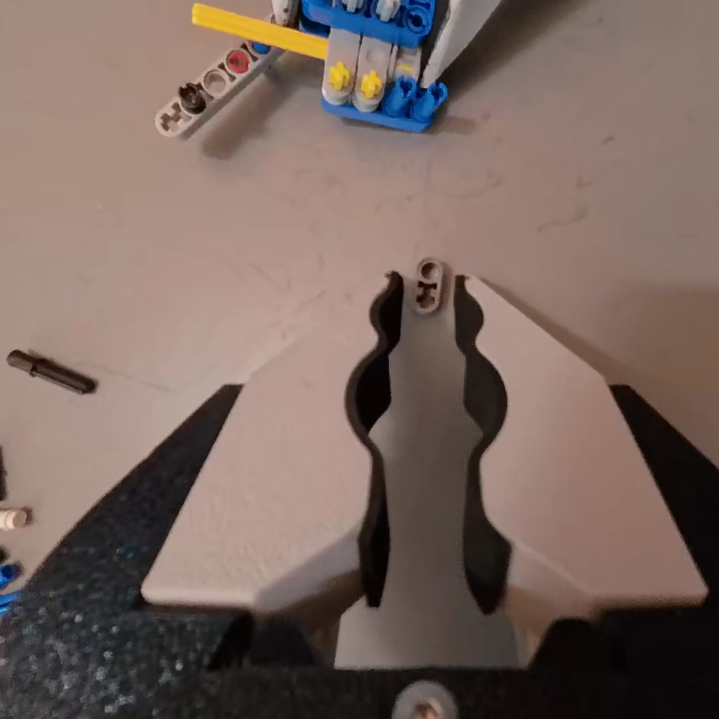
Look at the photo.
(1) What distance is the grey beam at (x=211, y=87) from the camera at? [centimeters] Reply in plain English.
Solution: Measured from the camera, the grey beam at (x=211, y=87) is 15.2cm away.
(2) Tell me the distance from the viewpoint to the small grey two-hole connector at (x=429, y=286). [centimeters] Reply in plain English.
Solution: From the viewpoint of this photo, the small grey two-hole connector at (x=429, y=286) is 15.5cm away.
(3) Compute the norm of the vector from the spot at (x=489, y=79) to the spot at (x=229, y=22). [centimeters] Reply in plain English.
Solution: The segment joining the spot at (x=489, y=79) and the spot at (x=229, y=22) has a length of 7.2cm.
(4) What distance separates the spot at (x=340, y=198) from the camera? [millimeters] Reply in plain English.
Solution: Relative to the camera, the spot at (x=340, y=198) sits at a depth of 161mm.
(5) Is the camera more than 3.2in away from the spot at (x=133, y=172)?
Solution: Yes
